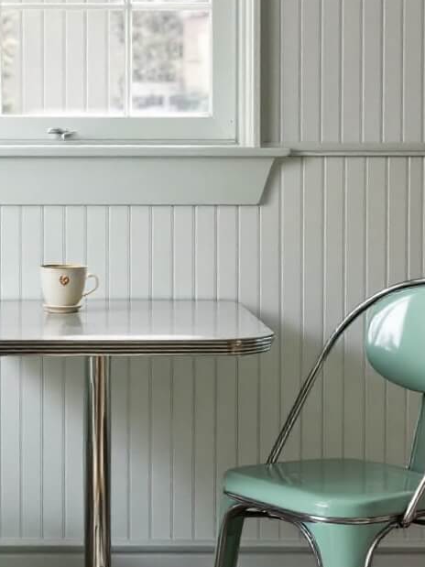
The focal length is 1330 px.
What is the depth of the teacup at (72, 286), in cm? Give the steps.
Edges: (41, 285), (98, 285)
True span ≈ 13.1 cm
Span in the image = 98 - 41 = 57 px
Distance = focal length · true span / span in the image = 1330 · 13.1 / 57 = 305.7 cm
